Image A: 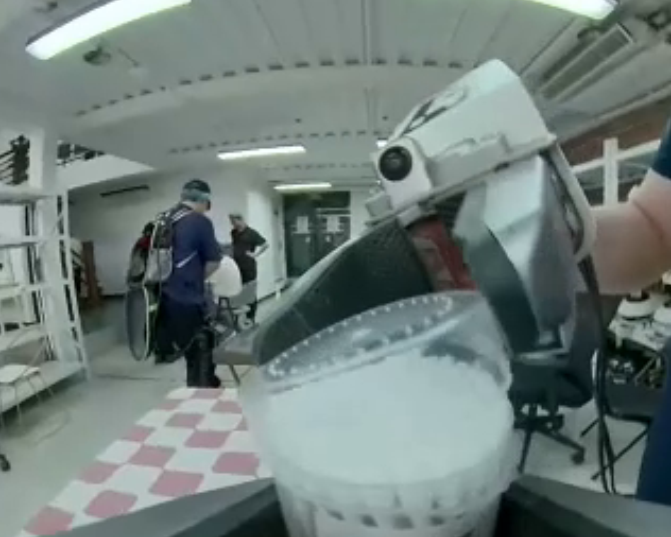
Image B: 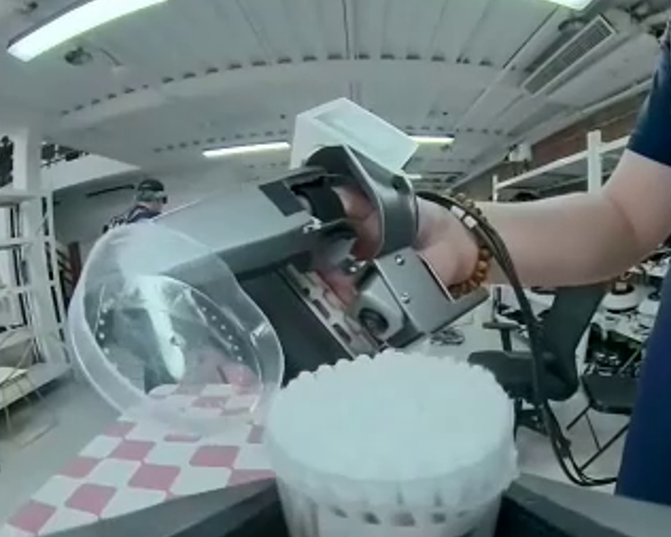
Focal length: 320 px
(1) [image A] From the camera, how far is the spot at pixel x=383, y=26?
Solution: The depth is 2.42 m.
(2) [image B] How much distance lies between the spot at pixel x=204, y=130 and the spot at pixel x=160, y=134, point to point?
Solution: The distance is about 0.65 m.
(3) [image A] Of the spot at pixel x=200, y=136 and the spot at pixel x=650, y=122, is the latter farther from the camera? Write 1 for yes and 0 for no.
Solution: 0
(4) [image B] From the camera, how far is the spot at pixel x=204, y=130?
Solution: Close to 4.70 m.
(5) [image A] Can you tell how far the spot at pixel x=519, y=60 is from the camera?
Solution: Approximately 2.61 m.
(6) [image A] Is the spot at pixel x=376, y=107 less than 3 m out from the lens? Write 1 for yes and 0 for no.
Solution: 0
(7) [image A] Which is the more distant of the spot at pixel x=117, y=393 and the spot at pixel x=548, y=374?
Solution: I'd go with the spot at pixel x=117, y=393.
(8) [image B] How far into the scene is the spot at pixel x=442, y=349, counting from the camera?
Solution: Its depth is about 3.44 m.
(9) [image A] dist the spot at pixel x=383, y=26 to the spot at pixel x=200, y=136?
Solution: It comes to 3.34 m.
